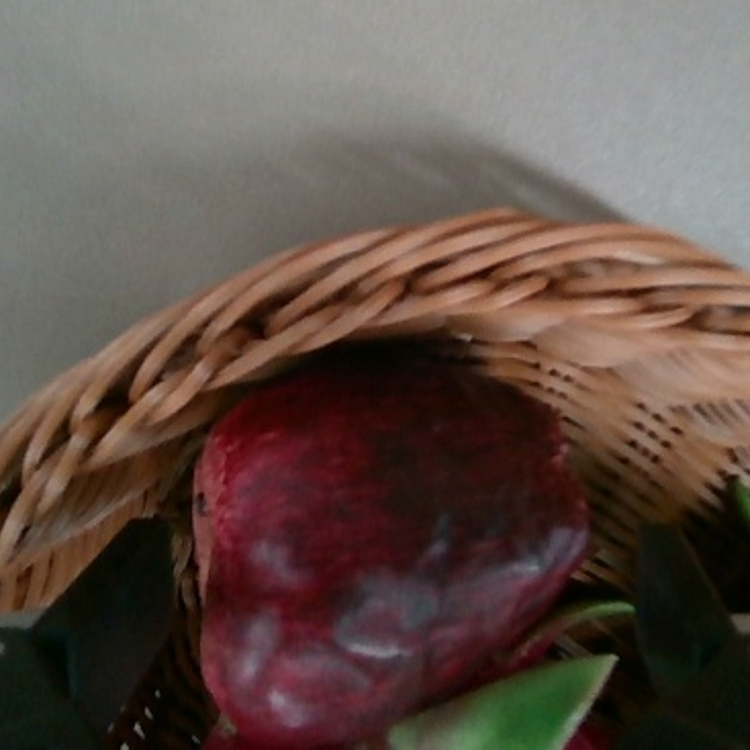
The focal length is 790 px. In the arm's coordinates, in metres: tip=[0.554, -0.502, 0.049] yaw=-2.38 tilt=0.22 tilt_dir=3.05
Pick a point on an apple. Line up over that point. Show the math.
Apple: at (379, 546)
Where the gripper would land: (404, 567)
Offset right in the image ≈ -0.005 m
Offset up in the image ≈ 0.020 m
Image right, in the arm's axes = (cos(yaw), sin(yaw)) = (cos(-2.38), sin(-2.38)) = (-0.724, -0.690)
Image up, in the arm's axes = (-sin(yaw), cos(yaw)) = (0.690, -0.724)
Move = offset right × image right + offset up × image up = -0.005 × (-0.724, -0.690) + 0.020 × (0.690, -0.724) = (0.017, -0.011) m
Goal = tip + move = (0.554, -0.502) + (0.017, -0.011) = (0.571, -0.513) m
Distance to move = √(0.017² + (-0.011)²) = 0.02025 m
Lined up already (within 0.02 m)? 0.02025 ≥ 0.02, so no
